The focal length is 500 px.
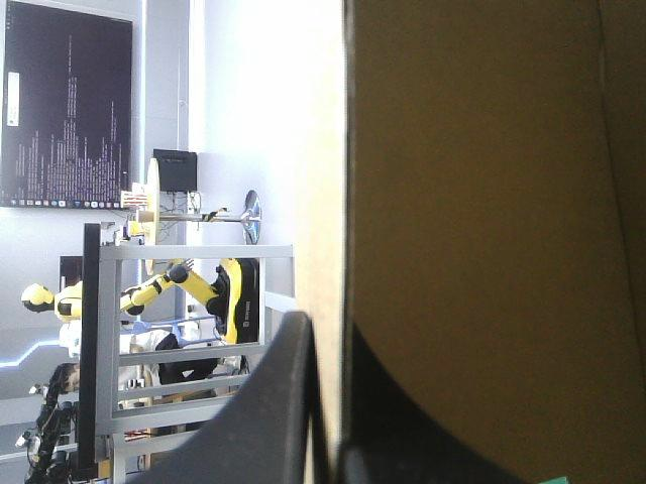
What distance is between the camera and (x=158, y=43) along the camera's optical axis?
4.735 meters

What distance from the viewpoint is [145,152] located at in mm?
4750

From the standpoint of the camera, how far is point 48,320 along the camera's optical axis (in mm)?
4439

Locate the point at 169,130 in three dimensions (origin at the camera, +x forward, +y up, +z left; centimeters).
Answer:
(482.4, 84.3, 144.5)

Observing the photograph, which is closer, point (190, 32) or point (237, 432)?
point (237, 432)

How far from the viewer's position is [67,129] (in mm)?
4477

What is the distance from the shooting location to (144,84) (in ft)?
15.430

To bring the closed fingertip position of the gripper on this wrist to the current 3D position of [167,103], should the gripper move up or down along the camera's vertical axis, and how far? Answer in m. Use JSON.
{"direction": "up", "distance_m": 1.130}

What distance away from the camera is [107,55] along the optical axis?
4569 millimetres

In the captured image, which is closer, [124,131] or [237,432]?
[237,432]

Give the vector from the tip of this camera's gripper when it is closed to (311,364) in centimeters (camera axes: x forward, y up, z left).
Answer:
(-2.3, 0.3, 0.3)

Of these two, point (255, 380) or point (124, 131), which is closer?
point (255, 380)

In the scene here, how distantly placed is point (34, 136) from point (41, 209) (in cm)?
63.4

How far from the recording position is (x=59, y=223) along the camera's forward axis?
176.33 inches

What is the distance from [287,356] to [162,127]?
5.016 meters

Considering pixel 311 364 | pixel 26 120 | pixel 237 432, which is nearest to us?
pixel 237 432

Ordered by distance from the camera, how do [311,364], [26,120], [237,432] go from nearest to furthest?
[237,432] → [311,364] → [26,120]

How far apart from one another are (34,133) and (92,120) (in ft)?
1.560

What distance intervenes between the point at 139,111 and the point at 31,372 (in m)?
2.426

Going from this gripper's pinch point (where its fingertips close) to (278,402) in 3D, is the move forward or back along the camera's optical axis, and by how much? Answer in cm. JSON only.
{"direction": "back", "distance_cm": 4.2}

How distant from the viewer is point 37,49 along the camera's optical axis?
433.9 centimetres

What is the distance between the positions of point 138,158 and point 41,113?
0.863m

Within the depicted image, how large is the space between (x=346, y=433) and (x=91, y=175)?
498.5 centimetres

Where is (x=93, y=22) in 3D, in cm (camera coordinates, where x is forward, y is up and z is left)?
(450.4, 174.7, 201.4)

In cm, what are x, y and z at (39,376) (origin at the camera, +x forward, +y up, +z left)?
(410.5, -129.4, 227.0)

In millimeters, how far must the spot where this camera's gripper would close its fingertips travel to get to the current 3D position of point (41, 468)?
2846

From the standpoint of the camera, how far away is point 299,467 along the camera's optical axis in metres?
0.062
